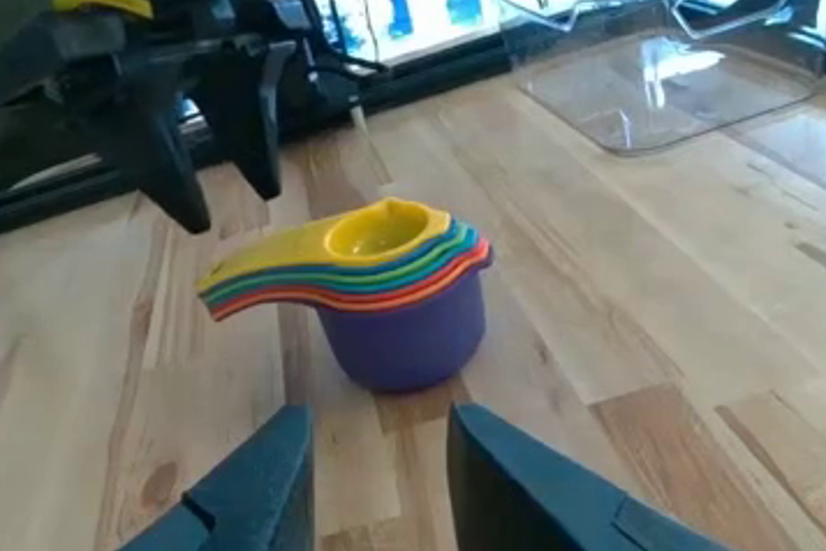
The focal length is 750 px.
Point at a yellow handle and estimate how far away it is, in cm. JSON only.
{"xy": [362, 237], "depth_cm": 37.0}
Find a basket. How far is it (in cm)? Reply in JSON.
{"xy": [665, 40], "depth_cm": 46.7}
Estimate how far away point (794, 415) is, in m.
0.29
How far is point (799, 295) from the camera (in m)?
0.34
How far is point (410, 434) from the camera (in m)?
0.34
